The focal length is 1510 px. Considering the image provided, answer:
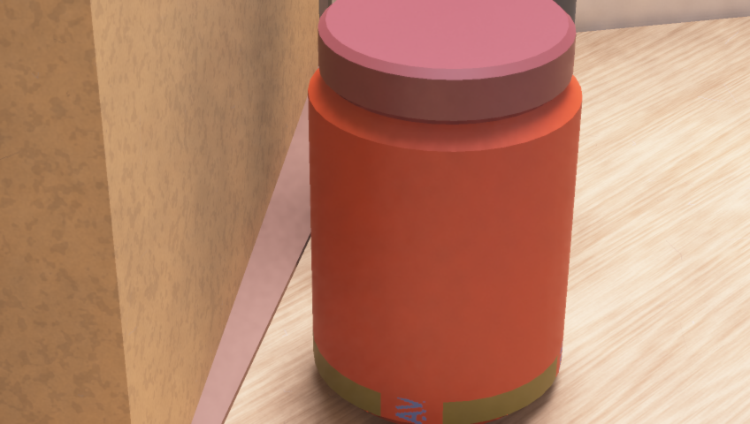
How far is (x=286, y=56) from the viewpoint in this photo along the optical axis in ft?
1.783

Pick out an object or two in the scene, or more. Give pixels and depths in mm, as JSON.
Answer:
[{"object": "jar", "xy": [442, 204], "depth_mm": 377}]

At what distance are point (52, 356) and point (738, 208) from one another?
10.79 inches

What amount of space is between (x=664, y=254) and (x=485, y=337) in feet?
0.405

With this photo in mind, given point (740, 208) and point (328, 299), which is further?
point (740, 208)

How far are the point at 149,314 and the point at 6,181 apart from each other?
0.185ft

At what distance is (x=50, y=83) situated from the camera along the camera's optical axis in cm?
31.0

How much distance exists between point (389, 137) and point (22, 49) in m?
0.101

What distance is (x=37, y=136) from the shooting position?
316 millimetres

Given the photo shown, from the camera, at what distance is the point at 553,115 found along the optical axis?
382mm

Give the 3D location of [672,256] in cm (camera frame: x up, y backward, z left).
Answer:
(-1.5, -50.0, -9.9)

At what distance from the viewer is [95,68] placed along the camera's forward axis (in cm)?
30.7

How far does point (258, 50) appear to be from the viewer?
1.601 feet

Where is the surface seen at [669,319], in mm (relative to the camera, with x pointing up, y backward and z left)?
(-33, -468, -92)

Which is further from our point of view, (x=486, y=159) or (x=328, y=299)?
(x=328, y=299)

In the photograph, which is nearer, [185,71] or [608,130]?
[185,71]

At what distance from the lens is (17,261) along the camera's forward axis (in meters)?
0.333

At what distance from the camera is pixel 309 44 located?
598 mm
